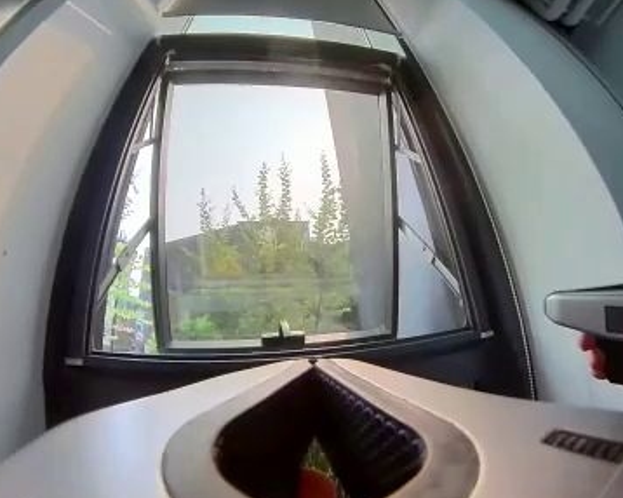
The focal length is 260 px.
Prompt: distance camera point (221,371)
Response: 0.342 m.

Prompt: How much distance separates the camera from point (326,195)?
Response: 0.747 m.

Prompt: Which is further off, point (515,378) or point (197,194)?
Response: Point (197,194).

Prompt: At what distance from the camera does point (310,44) appear?
Response: 0.612 m.

Prompt: distance camera point (352,251)
Response: 0.772 m.

Prompt: Is point (352,258) out past 2 m from the camera? Yes or no?
Response: No.

Prompt: Checking: how far is point (221,371) from point (515,378)?
Response: 0.483 m.

Prompt: How far is point (352,258) to point (352,251)?
Response: 0.021 m.

